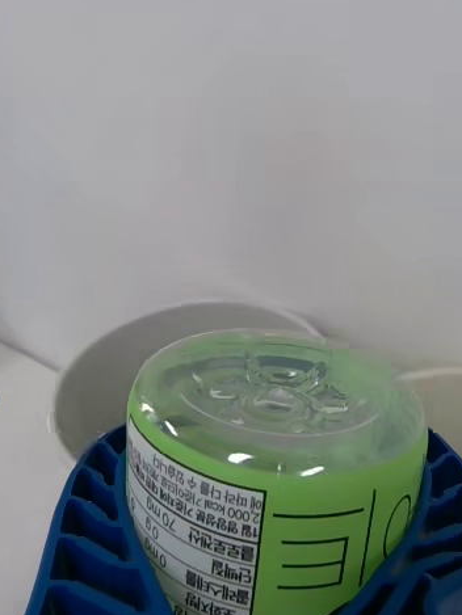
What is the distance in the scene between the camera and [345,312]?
393mm

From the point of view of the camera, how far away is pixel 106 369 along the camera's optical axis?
1.418ft

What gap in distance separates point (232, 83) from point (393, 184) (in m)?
0.133

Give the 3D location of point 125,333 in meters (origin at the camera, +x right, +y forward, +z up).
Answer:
(-0.088, 0.437, -0.021)

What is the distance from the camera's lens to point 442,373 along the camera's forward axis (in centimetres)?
34.7

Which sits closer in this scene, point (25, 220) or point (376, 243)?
point (376, 243)

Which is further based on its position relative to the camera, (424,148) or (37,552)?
(37,552)

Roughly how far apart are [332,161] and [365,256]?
0.069 metres

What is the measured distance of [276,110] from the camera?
1.126 feet

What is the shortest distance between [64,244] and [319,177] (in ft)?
1.094

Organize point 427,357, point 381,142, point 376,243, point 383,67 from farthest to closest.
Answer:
1. point 427,357
2. point 376,243
3. point 381,142
4. point 383,67

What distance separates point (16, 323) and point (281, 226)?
20.04 inches

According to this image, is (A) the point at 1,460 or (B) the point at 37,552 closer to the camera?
(B) the point at 37,552

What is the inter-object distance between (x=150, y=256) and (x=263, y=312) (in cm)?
13.7

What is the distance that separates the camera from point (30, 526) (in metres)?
0.548

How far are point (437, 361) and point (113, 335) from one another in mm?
254

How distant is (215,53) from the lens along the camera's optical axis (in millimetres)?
347

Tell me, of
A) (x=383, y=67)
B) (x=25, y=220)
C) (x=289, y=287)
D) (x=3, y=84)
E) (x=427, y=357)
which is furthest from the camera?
(x=25, y=220)

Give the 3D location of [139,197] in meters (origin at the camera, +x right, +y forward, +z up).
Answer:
(-0.083, 0.464, 0.101)

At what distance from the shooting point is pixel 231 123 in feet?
1.211

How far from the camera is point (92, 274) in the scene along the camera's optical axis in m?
0.572

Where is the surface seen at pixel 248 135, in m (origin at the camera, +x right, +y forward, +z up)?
(0.013, 0.366, 0.125)

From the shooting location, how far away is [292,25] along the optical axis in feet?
1.012
